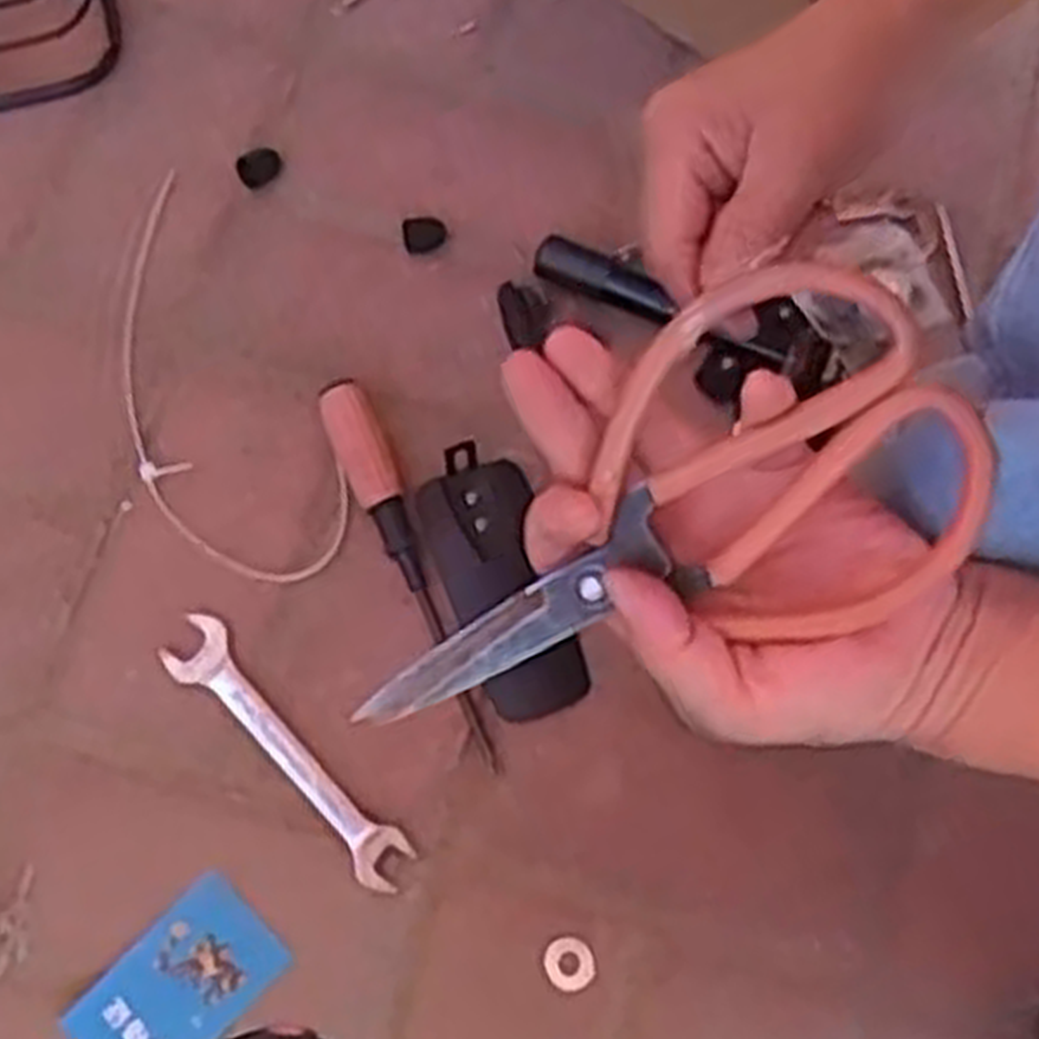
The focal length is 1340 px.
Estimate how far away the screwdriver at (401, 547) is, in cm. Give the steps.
Opposite edges: (330, 384), (499, 771)
Physical span parallel to the image plane ≈ 20.8 cm
Span in the image = √((499 - 330)² + (771 - 384)²) = 422 px
Distance from the camera = focal length × physical span / span in the image = 1340 × 20.8 / 422 = 66.0 cm
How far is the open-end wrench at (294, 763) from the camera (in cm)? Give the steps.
Opposite edges: (188, 613), (412, 858)
Physical span parallel to the image plane ≈ 15.5 cm
Span in the image = √((412 - 188)² + (858 - 613)²) = 332 px
Distance from the camera = focal length × physical span / span in the image = 1340 × 15.5 / 332 = 62.6 cm
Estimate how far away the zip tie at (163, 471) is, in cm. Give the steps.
Opposite edges: (142, 223), (330, 566)
Physical span parallel to the image plane ≈ 20.4 cm
Span in the image = √((330 - 142)² + (566 - 223)²) = 391 px
Distance from the camera = focal length × physical span / span in the image = 1340 × 20.4 / 391 = 69.9 cm
